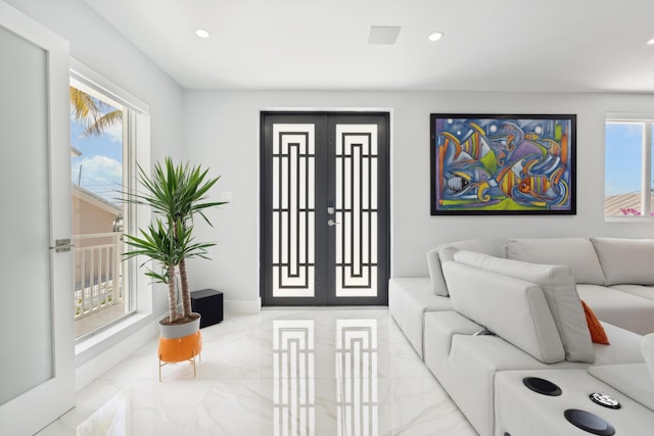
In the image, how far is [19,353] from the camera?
4.80 ft

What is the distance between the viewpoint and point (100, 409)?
5.57 feet

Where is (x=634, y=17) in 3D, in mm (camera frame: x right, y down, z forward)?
(2289, -1493, 2105)

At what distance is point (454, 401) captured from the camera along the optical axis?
5.66 feet

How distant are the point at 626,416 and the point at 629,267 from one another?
9.37 ft

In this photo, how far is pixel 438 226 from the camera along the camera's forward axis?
343 centimetres

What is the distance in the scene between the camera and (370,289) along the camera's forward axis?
3.58 meters

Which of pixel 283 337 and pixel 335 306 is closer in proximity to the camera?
pixel 283 337

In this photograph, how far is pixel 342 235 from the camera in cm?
357

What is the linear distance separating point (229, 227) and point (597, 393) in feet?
10.6

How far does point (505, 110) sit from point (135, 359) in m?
4.60

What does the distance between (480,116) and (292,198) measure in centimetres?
248

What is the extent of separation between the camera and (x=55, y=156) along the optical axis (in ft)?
5.45

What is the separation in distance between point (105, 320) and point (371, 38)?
3628 millimetres

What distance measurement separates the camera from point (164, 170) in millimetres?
2924

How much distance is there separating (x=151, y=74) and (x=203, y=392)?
2.83m

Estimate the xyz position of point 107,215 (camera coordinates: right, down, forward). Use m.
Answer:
(-2.28, -0.02, 2.93)

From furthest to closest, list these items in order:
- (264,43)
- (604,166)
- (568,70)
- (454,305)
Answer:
(604,166)
(568,70)
(264,43)
(454,305)

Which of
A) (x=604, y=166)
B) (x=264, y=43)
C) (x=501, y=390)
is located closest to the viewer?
(x=501, y=390)

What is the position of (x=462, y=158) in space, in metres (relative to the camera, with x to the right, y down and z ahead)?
(1.62, -0.71, 3.38)

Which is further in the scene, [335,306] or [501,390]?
[335,306]

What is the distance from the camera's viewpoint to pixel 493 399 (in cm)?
132

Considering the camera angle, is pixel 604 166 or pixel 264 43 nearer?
pixel 264 43
